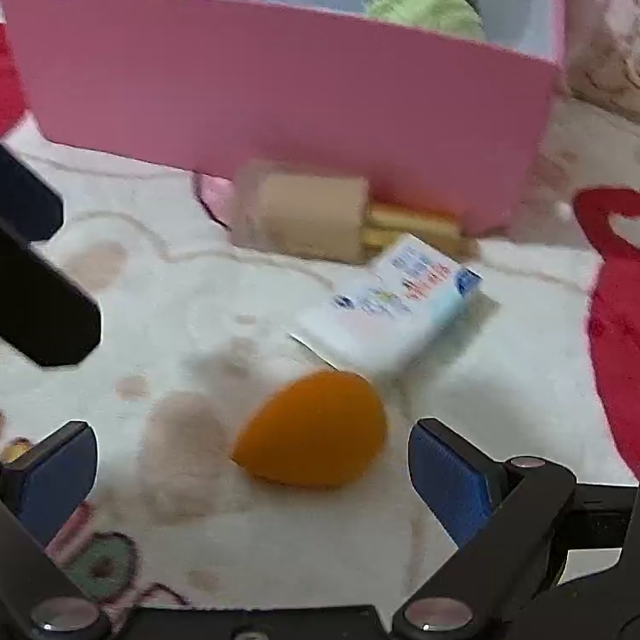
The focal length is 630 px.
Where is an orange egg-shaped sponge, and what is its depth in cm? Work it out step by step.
Position in the image: (312, 439)
Edge pixels: (269, 484), (369, 383)
Apparent size = √((369 − 269)² + (484 − 383)²) = 142 px
True size ≈ 4.8 cm
Distance = focal length × true size ÷ apparent size = 630 × 4.8 ÷ 142 = 21.3 cm
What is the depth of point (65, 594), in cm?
6.0
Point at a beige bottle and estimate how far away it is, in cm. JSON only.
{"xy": [310, 204], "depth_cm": 29.1}
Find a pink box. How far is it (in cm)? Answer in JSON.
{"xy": [260, 82], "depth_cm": 27.9}
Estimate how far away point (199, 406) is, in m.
0.235
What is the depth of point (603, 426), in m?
0.220
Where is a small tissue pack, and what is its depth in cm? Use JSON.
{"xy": [395, 308], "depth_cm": 25.0}
